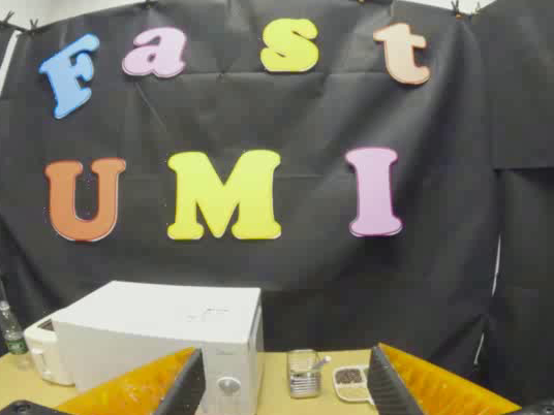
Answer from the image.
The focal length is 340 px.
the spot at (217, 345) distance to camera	508 mm.
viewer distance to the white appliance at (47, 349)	560 mm.
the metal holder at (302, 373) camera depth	676 mm.
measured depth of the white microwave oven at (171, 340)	517 mm.
